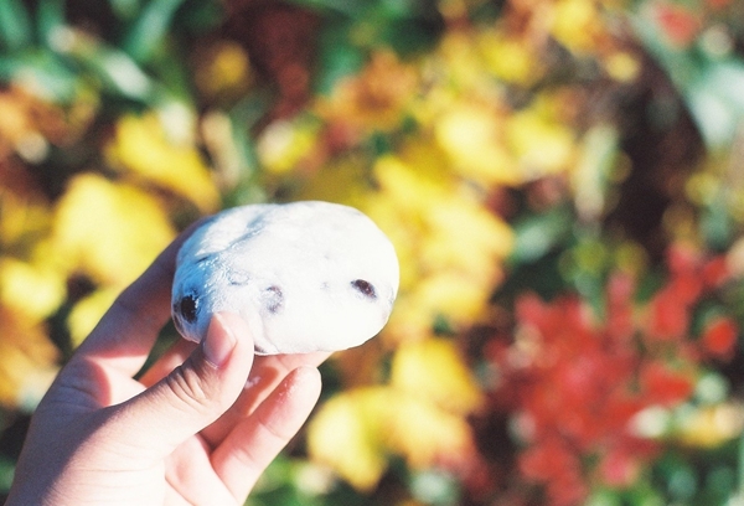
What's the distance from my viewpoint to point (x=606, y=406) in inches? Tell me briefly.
Maybe 18.9 inches.
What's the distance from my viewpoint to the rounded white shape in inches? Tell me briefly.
Maybe 12.9 inches.
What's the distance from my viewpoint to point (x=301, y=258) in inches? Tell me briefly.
Maybe 13.1 inches.
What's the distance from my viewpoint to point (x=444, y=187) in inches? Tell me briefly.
Maybe 19.0 inches.
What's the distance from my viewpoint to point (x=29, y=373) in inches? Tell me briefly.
Maybe 19.2 inches.
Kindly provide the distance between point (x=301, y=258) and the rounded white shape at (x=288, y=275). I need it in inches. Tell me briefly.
Approximately 0.4 inches.
